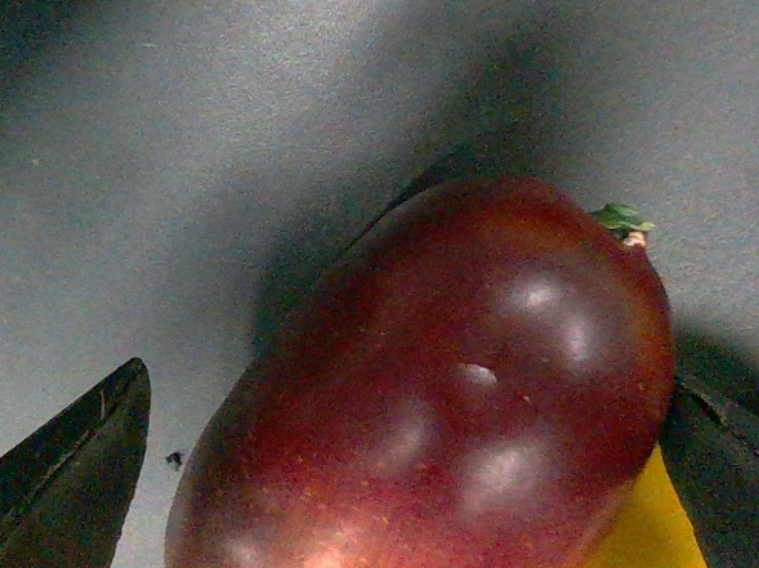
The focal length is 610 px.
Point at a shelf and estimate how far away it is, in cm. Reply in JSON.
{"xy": [245, 103], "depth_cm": 11.8}
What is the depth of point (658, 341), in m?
0.09
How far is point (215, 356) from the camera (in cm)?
14.1
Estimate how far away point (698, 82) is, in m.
0.11
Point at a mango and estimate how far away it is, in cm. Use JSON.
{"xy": [443, 427], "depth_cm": 8.2}
